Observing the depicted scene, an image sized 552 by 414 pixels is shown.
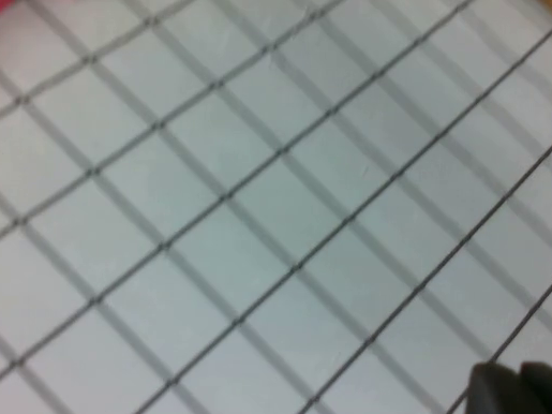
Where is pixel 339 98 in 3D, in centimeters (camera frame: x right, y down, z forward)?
(3.3, -5.7, 34.6)

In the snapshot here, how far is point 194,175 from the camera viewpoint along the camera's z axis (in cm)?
30.8

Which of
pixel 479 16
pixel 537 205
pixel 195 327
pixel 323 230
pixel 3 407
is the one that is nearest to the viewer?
pixel 3 407

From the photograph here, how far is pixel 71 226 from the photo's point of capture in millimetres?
283

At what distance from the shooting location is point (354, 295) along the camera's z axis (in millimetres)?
306

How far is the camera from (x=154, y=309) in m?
0.28

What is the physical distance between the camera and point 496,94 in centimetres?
37.5

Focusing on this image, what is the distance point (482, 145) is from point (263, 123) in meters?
0.12

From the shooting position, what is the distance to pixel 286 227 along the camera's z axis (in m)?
0.31

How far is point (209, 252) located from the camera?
0.969 feet

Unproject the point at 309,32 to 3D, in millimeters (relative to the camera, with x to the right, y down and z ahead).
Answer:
(18, -94, 357)

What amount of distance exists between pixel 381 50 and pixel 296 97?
61mm

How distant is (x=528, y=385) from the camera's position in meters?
0.10

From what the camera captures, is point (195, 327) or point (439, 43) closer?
point (195, 327)

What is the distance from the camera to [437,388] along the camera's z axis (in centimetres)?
29.9

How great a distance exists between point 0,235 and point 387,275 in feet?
0.58

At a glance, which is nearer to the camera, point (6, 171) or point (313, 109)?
point (6, 171)

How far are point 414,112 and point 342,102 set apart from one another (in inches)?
1.60

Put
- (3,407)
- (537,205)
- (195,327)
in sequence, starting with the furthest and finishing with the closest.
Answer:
(537,205) > (195,327) > (3,407)

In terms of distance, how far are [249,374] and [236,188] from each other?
8.8 cm

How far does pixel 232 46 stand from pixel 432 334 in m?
0.18

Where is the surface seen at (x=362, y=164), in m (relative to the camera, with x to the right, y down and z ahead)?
(0.044, -0.022, 0.334)
